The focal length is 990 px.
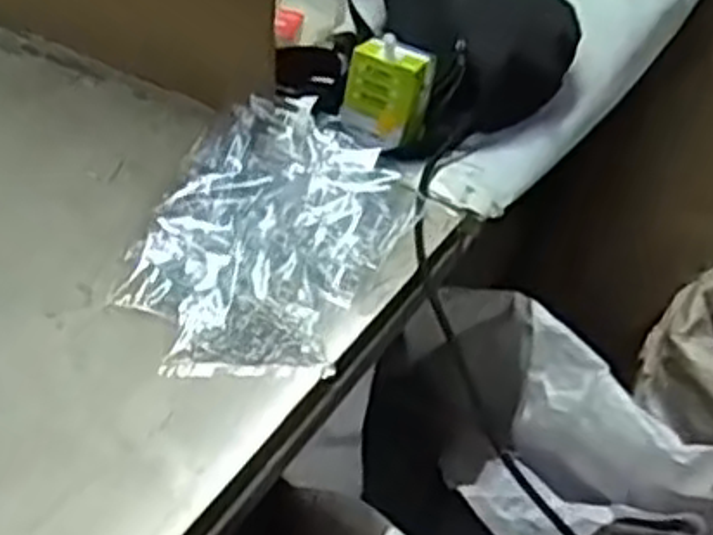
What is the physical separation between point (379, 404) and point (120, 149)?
0.467 metres

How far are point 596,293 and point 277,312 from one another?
3.482 ft

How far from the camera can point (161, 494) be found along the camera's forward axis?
49.1 centimetres

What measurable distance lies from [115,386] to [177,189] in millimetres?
179

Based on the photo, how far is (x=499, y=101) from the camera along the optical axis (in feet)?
2.657

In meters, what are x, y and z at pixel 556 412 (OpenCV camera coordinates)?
(0.148, 0.108, 0.761)

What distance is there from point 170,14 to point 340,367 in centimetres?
38.3

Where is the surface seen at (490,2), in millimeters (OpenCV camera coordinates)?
(122, -243, 921)

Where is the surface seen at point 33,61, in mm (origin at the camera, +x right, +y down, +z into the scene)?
(-266, -170, 794)

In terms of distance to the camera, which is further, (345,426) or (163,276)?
(345,426)

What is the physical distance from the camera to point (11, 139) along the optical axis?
702 millimetres

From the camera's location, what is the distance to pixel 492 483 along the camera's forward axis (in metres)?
0.728

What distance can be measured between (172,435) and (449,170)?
31.3 cm

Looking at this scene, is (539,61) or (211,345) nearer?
(211,345)

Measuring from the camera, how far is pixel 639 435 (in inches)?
27.81

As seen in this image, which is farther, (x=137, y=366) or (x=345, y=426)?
(x=345, y=426)

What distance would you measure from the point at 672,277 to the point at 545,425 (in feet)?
2.893

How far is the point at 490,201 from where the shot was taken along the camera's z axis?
2.352 ft

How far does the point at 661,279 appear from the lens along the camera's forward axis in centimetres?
157.0

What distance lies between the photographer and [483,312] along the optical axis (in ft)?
2.660

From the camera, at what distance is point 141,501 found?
48.7 cm
